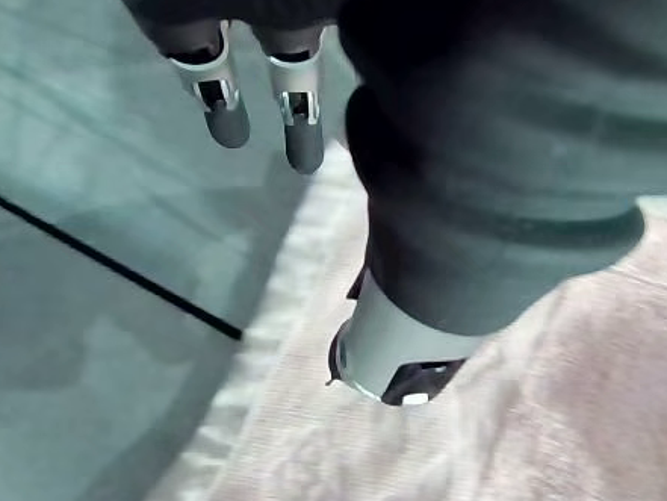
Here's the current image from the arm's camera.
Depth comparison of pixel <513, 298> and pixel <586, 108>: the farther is pixel <513, 298>.
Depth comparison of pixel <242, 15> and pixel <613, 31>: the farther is pixel <242, 15>.
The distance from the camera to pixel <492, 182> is 6.0cm.
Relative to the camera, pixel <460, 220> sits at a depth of 6.6cm.
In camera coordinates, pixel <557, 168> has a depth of 5.7cm.
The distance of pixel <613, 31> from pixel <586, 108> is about 0.9cm.
